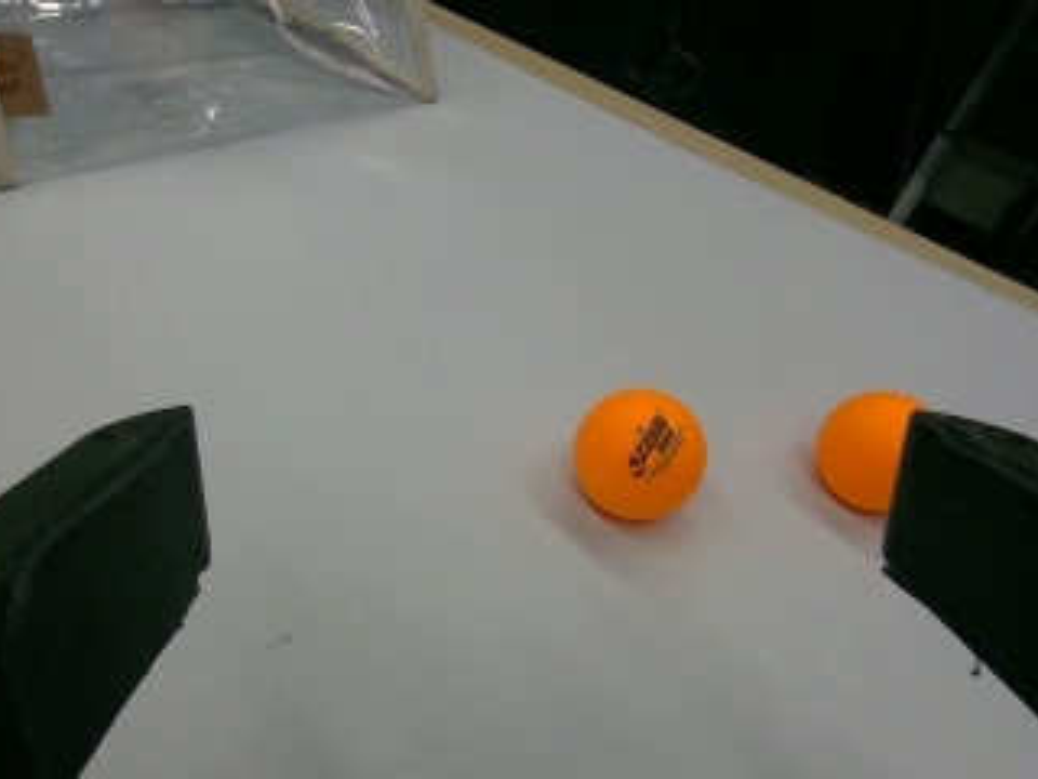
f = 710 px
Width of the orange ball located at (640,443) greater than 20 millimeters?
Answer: Yep
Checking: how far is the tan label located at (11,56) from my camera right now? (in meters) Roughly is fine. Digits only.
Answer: 0.28
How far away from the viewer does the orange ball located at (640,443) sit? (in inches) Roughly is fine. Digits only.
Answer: 8
